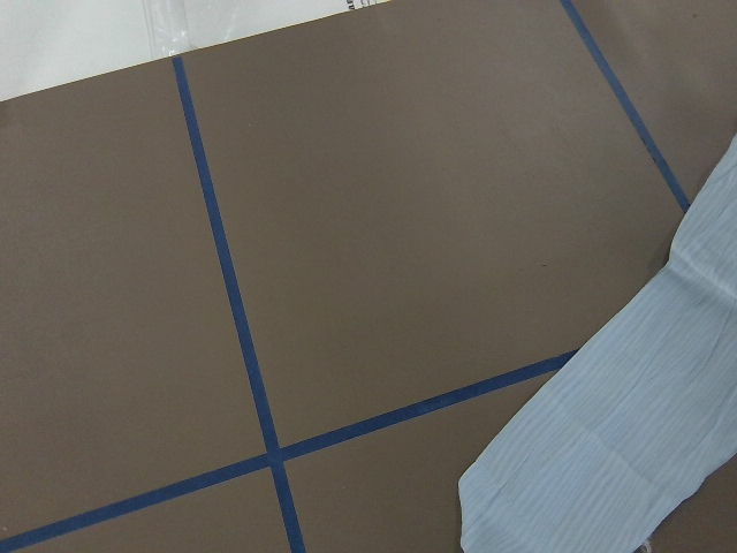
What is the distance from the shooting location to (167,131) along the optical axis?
0.504m

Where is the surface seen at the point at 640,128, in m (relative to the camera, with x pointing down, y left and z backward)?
(-0.142, -0.255, -0.502)

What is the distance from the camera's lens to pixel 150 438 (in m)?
0.409

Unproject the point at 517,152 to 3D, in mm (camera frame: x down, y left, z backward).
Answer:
(-117, -137, -494)

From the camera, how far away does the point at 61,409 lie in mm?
417

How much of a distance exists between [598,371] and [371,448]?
18.9 cm

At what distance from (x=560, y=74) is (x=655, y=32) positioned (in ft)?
0.380

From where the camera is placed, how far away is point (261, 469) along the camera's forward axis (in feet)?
1.317

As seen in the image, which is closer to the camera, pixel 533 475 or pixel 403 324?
pixel 533 475

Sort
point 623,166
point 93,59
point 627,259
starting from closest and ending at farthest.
point 627,259 → point 623,166 → point 93,59

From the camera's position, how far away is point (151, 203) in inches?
18.83

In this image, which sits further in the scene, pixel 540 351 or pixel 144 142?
pixel 144 142

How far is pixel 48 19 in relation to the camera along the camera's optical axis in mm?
681

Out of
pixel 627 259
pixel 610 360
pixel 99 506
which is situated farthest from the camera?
pixel 627 259

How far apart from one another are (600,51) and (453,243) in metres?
0.262

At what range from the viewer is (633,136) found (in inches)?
19.63

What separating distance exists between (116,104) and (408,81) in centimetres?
28.2

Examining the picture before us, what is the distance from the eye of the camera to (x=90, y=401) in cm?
41.9

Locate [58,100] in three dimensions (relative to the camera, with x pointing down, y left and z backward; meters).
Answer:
(-0.173, 0.301, -0.517)

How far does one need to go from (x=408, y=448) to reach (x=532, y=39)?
1.362 feet

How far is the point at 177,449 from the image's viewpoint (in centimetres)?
40.6

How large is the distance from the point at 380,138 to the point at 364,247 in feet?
0.364

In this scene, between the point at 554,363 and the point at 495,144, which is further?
the point at 495,144
